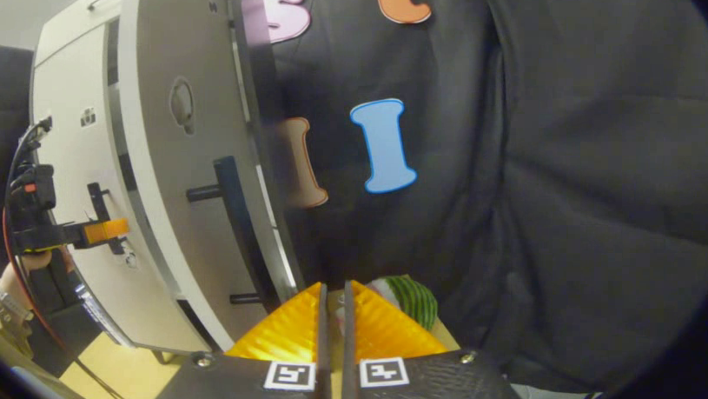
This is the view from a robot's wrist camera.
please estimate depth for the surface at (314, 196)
53.5 centimeters
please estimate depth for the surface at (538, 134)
40.5 centimeters
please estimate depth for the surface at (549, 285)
46.7 centimeters
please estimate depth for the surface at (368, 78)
45.4 centimeters
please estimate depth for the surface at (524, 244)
51.1 centimeters
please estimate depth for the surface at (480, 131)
46.4 centimeters
